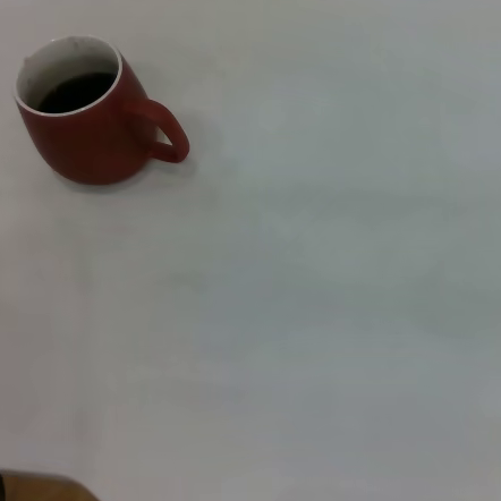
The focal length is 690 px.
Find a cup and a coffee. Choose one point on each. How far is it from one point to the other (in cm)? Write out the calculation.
Cup: pixel (101, 142), depth ≈ 52.3 cm
Coffee: pixel (81, 91), depth ≈ 54.3 cm
Difference in the image plane ≈ 4.8 cm
Depth difference = 54.3 - 52.3 = 2.0 cm
Total distance = √(difference in the image plane² + depth difference²) = √(4.8² + 2.0²) = 5.2 cm
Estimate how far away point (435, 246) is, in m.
0.536
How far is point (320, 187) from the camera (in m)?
0.565
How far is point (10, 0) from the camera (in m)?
0.674
